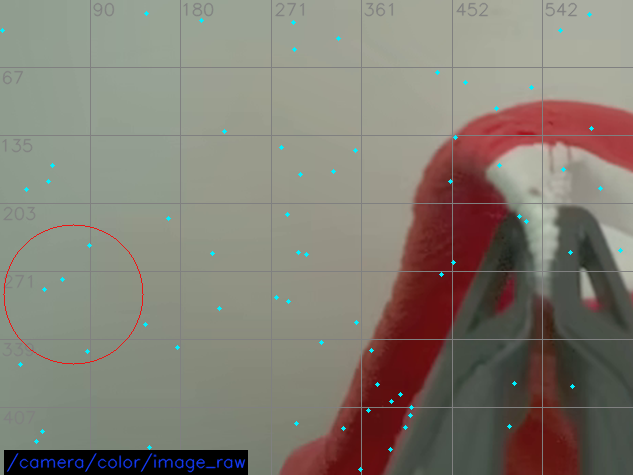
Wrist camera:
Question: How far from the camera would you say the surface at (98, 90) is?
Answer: 32 centimeters

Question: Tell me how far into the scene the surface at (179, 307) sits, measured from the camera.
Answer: 38 centimeters

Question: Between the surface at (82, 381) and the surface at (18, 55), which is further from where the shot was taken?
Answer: The surface at (82, 381)

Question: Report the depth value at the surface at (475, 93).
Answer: 37 centimeters

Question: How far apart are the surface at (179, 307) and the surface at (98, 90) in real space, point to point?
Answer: 12 centimeters

